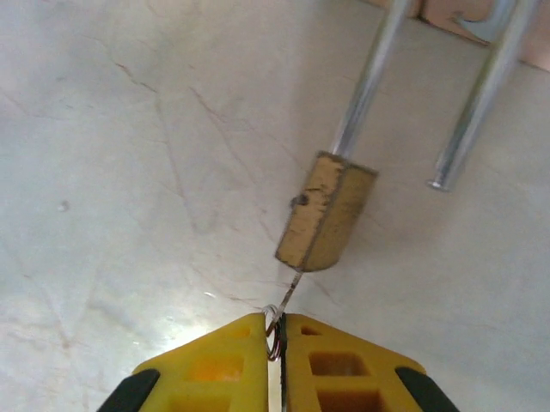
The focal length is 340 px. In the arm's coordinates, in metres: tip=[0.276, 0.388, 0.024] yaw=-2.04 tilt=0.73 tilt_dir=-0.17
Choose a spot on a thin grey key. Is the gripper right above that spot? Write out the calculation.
Thin grey key: pixel (290, 296)
Going straight down, the gripper lands at: (285, 329)
Error right in the picture ≈ 0.002 m
Error up in the picture ≈ 0.010 m
Picture right, in the arm's axes = (cos(yaw), sin(yaw)) = (cos(-2.04), sin(-2.04)) = (-0.452, -0.892)
Picture up, in the arm's axes = (-sin(yaw), cos(yaw)) = (0.892, -0.452)
Move = error right × picture right + error up × picture up = 0.002 × (-0.452, -0.892) + 0.010 × (0.892, -0.452) = (0.008, -0.006) m
Goal = tip + move = (0.276, 0.388) + (0.008, -0.006) = (0.284, 0.382) m
Length of the move = √(0.008² + (-0.006)²) = 0.010 m
Lined up (within 0.02 m)? 0.010 < 0.02, so yes
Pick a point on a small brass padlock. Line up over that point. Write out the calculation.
Small brass padlock: pixel (326, 215)
Going straight down, the gripper lands at: (285, 329)
Error right in the picture ≈ 0.017 m
Error up in the picture ≈ 0.028 m
Picture right, in the arm's axes = (cos(yaw), sin(yaw)) = (cos(-2.04), sin(-2.04)) = (-0.452, -0.892)
Picture up, in the arm's axes = (-sin(yaw), cos(yaw)) = (0.892, -0.452)
Move = error right × picture right + error up × picture up = 0.017 × (-0.452, -0.892) + 0.028 × (0.892, -0.452) = (0.017, -0.028) m
Goal = tip + move = (0.276, 0.388) + (0.017, -0.028) = (0.293, 0.360) m
Length of the move = √(0.017² + (-0.028)²) = 0.033 m
Lined up before moving (within 0.02 m)? 0.033 ≥ 0.02, so no
